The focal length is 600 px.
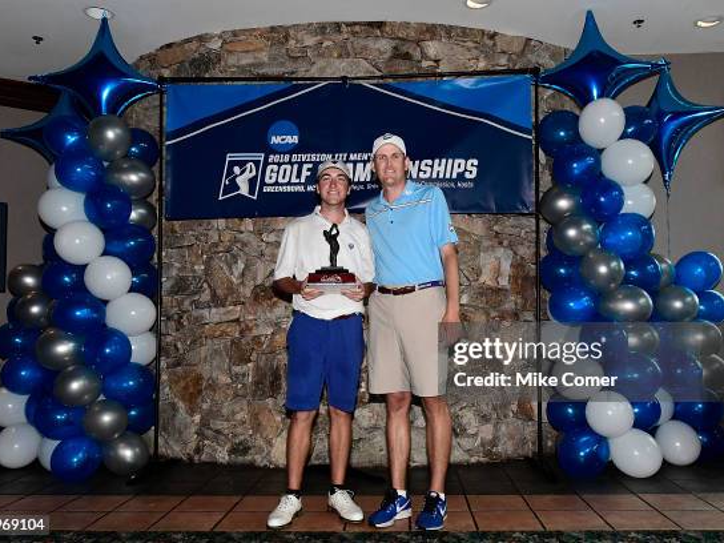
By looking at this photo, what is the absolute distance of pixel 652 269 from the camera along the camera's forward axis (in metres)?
3.58

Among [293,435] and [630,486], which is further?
[630,486]

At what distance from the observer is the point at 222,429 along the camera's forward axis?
3.94 m

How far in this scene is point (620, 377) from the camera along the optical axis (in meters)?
3.43

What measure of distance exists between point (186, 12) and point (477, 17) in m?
1.92

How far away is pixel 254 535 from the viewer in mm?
2524

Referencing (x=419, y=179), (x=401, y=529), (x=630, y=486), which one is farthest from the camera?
(x=419, y=179)

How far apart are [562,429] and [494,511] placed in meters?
1.00

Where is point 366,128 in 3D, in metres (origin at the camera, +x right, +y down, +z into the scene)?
(0.03, -0.94, 3.97)

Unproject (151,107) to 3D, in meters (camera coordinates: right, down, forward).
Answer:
(-1.50, -1.17, 4.30)

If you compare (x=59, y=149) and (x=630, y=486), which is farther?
(x=59, y=149)

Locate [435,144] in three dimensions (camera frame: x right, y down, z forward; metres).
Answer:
(0.49, -0.84, 3.95)

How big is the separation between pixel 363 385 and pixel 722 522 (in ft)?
6.72

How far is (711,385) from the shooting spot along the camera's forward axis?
369 centimetres

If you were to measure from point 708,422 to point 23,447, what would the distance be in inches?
167

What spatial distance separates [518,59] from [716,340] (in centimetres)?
225

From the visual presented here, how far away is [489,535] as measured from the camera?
2.49 m

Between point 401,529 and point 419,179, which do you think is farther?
point 419,179

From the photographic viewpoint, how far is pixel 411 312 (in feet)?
8.73

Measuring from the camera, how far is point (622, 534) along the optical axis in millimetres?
2485

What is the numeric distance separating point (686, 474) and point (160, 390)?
131 inches

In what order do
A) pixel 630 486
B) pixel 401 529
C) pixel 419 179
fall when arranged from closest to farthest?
1. pixel 401 529
2. pixel 630 486
3. pixel 419 179

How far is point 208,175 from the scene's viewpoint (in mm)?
4032
